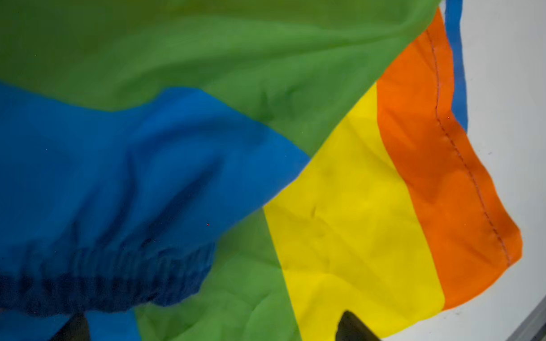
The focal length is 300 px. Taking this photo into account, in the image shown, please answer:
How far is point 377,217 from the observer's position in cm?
16.2

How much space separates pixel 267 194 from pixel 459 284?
11.1 cm

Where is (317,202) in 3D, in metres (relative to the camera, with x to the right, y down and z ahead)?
(0.019, 0.014, 0.156)

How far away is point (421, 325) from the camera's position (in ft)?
0.642

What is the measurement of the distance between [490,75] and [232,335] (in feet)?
0.644

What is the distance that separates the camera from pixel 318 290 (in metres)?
0.150

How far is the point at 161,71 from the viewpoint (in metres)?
0.091

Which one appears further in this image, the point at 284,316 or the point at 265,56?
the point at 284,316

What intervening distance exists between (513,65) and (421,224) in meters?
0.115

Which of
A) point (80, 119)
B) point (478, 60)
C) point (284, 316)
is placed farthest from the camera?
point (478, 60)

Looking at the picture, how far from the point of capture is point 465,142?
176 mm

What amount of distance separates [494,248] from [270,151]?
0.420 ft

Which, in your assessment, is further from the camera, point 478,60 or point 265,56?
point 478,60

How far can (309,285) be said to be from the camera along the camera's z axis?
0.490ft

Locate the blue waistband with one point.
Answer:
(61, 282)

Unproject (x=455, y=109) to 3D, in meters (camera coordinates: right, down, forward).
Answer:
(0.098, -0.032, 0.191)

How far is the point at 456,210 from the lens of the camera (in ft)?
0.551

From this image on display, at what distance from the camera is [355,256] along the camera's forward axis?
0.157 m
